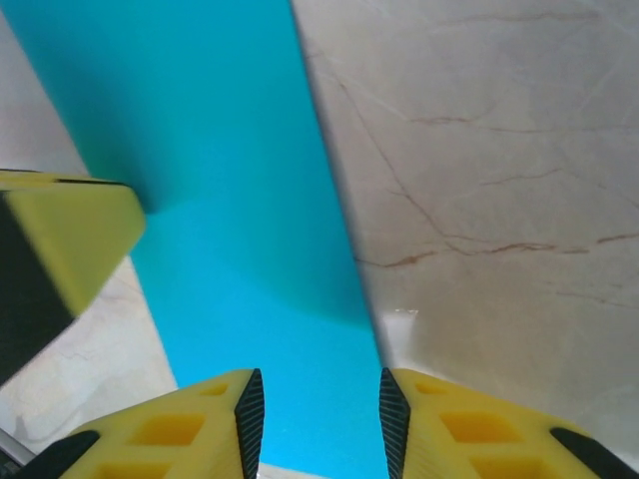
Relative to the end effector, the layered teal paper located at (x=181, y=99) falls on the left.
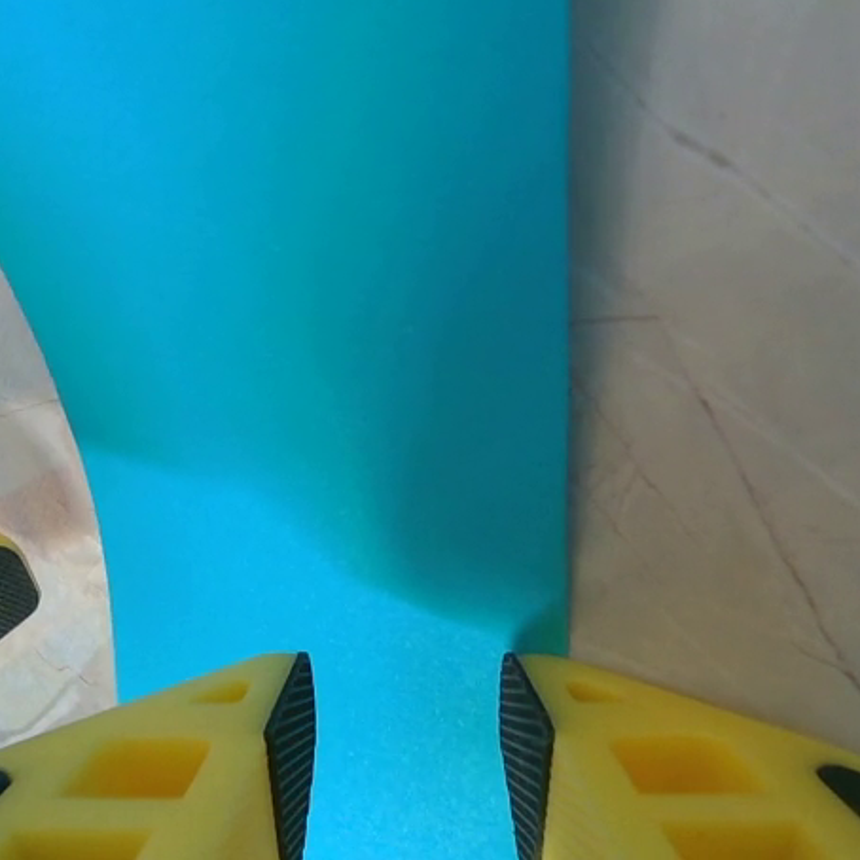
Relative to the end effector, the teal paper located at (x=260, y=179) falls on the left.
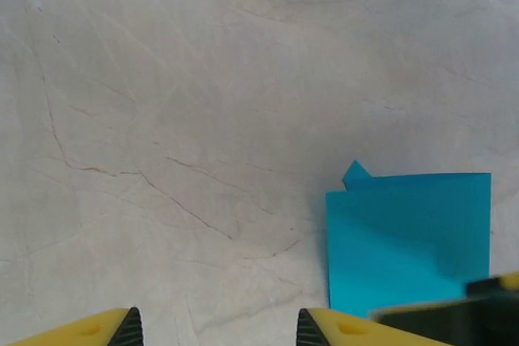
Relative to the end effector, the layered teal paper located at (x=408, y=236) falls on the right.
